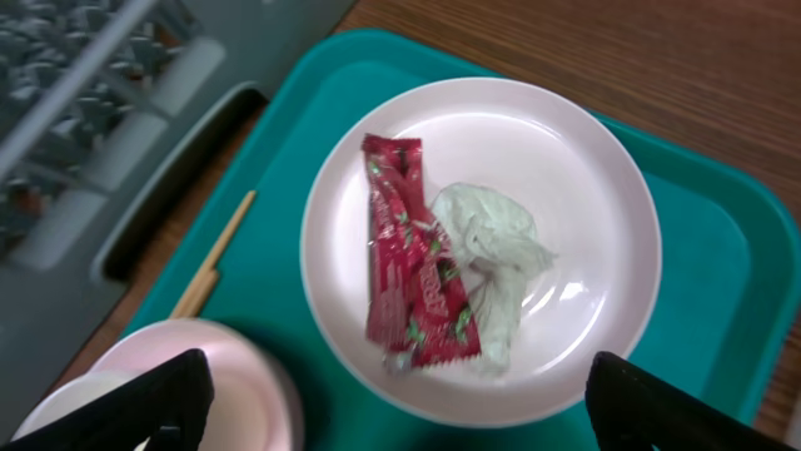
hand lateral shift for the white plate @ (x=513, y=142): Right by 0.067 m.
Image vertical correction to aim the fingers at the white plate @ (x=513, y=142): Up.
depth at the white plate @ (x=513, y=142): 0.236 m.
